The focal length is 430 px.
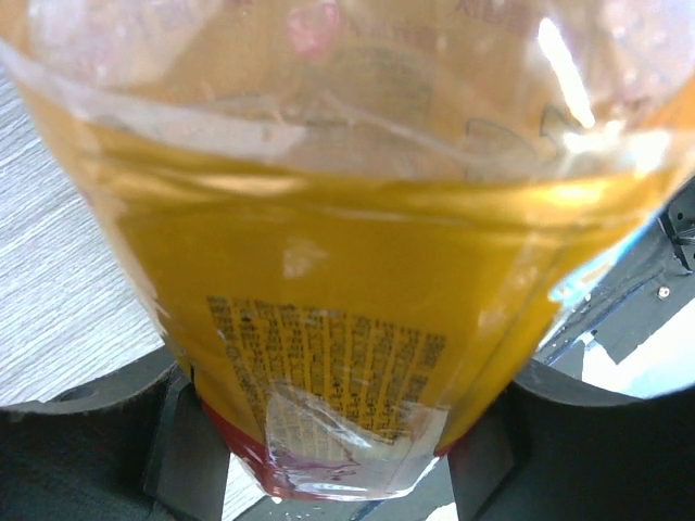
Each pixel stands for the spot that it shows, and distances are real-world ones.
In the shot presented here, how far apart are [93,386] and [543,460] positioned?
0.081 metres

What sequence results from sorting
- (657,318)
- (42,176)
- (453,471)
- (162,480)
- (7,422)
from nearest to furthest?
(7,422)
(162,480)
(453,471)
(42,176)
(657,318)

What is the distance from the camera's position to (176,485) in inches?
3.37

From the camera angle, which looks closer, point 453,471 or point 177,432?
point 177,432

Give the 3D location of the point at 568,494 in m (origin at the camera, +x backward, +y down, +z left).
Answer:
(-0.061, 0.034, -0.032)

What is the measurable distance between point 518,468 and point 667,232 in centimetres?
37.5

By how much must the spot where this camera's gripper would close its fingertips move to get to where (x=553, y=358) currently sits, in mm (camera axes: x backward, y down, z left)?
(-190, 59, -167)

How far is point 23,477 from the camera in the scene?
50mm

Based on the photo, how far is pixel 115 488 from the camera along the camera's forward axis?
0.064 m

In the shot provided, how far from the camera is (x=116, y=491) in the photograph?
0.065 metres

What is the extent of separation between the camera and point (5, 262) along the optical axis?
0.232 metres

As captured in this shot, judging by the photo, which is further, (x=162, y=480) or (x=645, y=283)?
(x=645, y=283)

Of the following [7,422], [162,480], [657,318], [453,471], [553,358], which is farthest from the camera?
[657,318]

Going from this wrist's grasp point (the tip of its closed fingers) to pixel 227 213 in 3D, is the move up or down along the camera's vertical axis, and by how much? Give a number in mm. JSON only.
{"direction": "up", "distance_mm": 23}

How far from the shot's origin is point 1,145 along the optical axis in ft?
0.739

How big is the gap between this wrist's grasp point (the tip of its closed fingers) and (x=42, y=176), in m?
0.196

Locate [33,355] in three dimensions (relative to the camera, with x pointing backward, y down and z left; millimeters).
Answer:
(-242, 53, 181)

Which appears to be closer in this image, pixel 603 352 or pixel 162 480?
pixel 162 480

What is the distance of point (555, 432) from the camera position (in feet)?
0.195

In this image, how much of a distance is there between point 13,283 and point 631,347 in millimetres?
450

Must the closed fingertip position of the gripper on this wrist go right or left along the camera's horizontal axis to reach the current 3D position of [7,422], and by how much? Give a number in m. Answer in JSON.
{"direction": "left", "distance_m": 0.032}

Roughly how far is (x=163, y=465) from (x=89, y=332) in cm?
20.5

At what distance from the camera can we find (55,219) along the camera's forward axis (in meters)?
0.236

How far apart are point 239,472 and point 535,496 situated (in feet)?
0.849

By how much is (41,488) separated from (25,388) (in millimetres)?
244

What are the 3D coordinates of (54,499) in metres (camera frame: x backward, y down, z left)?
(-0.055, 0.031, 0.038)

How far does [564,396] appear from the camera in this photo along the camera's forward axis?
0.070 metres
